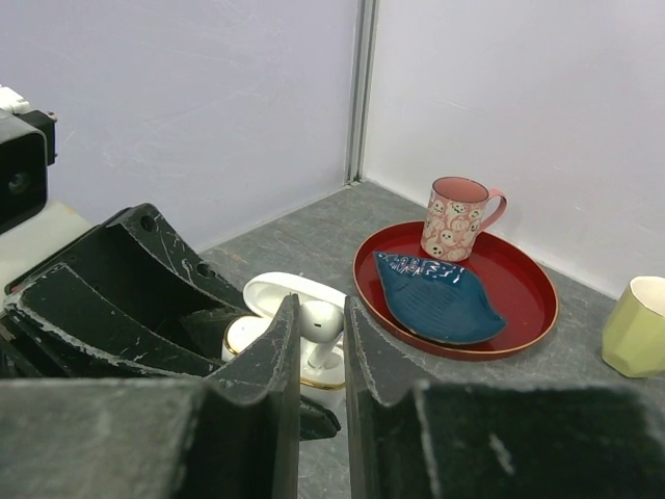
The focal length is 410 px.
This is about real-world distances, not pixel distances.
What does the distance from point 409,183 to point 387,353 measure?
814mm

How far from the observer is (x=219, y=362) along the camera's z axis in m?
0.159

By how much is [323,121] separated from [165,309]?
2.340ft

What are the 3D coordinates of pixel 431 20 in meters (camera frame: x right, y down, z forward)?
(0.177, -0.402, 0.705)

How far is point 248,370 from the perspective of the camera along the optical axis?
0.083 meters

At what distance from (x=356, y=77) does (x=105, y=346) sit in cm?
80.4

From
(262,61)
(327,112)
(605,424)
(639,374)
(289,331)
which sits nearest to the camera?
(605,424)

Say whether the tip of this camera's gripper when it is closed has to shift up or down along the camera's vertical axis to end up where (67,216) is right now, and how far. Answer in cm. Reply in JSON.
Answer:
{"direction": "up", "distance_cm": 3.5}

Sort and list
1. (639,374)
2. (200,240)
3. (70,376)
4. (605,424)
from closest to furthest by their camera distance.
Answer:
(605,424) → (70,376) → (639,374) → (200,240)

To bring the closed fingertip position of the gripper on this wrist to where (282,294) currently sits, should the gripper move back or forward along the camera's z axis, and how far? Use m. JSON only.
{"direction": "forward", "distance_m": 0.020}

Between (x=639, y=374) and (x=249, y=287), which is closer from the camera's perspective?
(x=249, y=287)

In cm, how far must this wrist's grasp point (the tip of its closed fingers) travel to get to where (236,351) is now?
4.0

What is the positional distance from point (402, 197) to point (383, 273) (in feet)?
1.021

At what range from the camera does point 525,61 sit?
0.624 meters

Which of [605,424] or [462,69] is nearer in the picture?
[605,424]

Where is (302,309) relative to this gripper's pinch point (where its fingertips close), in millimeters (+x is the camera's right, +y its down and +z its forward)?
(-8, -1, -10)

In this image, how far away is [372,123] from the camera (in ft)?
2.904

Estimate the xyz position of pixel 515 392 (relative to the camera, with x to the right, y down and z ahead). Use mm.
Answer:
(16, 12, 34)

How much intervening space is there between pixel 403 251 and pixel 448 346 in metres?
0.214

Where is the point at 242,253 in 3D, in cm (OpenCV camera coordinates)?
(-14.7, 0.5, 68.0)

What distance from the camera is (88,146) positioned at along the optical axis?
549 millimetres

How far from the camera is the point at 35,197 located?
0.528 feet

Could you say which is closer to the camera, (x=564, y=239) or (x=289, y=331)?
(x=289, y=331)

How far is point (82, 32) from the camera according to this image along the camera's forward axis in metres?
0.489

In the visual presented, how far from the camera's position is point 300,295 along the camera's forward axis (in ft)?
0.546

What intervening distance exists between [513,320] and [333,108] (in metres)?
0.540

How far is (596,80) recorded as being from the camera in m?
0.568
